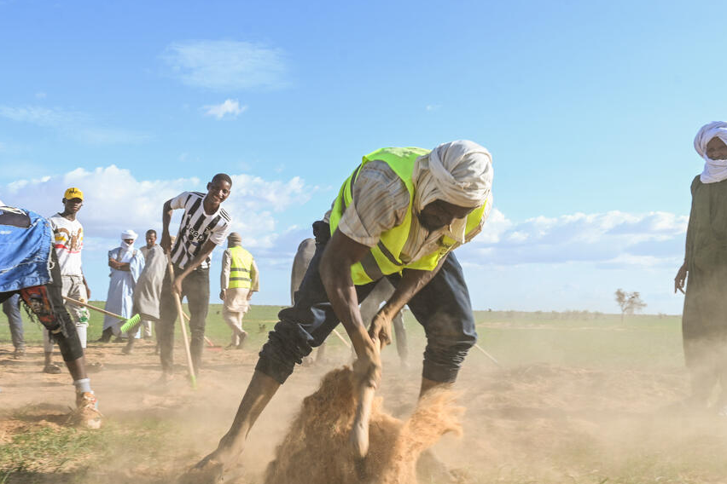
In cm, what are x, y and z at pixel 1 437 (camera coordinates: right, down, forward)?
(-231, 125, 407)

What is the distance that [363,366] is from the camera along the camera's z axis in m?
2.94

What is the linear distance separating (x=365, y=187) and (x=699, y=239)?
13.6 feet

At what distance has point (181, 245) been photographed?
21.4ft

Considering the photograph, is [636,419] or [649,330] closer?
[636,419]

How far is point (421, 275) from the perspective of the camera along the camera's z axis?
11.1 ft

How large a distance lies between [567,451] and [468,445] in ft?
2.06

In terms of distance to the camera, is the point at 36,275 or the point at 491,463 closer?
the point at 491,463

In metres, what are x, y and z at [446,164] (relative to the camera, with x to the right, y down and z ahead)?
(0.36, -0.33, 2.78)

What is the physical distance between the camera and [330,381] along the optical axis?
311 centimetres

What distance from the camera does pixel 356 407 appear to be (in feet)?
9.69

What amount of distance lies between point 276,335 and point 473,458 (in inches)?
58.4

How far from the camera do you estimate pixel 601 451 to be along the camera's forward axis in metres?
4.09

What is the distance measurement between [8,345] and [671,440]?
33.2 feet

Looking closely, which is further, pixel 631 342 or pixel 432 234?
pixel 631 342

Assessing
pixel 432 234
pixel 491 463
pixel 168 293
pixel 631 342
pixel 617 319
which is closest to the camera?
pixel 432 234

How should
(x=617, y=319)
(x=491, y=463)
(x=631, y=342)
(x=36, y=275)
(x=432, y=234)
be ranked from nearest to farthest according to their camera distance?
(x=432, y=234)
(x=491, y=463)
(x=36, y=275)
(x=631, y=342)
(x=617, y=319)

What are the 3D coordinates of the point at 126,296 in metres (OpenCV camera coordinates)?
(-4.56, 1.07, 12.41)

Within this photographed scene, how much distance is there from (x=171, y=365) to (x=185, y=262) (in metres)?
1.11

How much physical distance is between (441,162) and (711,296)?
4.12 metres

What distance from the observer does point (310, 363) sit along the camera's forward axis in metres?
8.93

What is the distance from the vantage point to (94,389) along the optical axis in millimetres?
6251

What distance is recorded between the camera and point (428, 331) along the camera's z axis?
3658 mm
